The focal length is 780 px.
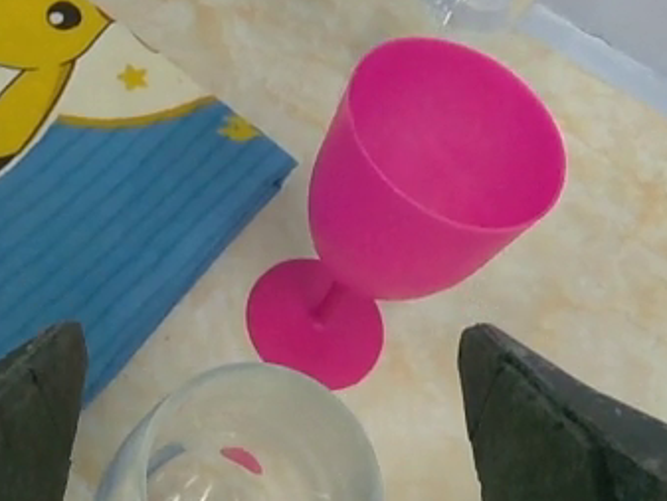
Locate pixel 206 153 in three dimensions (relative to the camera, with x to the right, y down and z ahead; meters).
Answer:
(-0.068, -0.052, 0.410)

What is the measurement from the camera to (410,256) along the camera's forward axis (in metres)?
0.271

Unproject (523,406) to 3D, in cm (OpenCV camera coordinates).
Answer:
(2.7, 2.3, 11.4)

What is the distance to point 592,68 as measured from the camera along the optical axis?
0.596 metres

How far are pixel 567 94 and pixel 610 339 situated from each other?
7.67 inches

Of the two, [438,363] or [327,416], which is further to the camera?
[438,363]

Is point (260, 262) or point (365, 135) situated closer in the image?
point (365, 135)

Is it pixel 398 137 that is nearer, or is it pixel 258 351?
pixel 398 137

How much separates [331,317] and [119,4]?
24.0 centimetres

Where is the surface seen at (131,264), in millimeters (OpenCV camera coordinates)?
(-97, 7, 364)

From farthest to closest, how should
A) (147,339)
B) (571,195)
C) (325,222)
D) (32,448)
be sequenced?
(571,195), (147,339), (325,222), (32,448)

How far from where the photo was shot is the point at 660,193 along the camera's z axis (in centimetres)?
54.7

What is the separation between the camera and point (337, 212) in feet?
0.905

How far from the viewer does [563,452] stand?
0.099 m

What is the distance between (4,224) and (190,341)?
105mm

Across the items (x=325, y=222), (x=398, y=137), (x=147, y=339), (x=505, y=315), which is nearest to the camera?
(x=325, y=222)

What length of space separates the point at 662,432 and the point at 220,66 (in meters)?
0.416

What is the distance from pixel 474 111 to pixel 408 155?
0.031 metres

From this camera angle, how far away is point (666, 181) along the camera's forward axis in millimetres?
555

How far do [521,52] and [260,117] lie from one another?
0.735ft

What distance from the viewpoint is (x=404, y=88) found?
0.298m

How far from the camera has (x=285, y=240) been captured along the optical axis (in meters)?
0.424

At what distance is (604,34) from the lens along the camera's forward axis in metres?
0.602
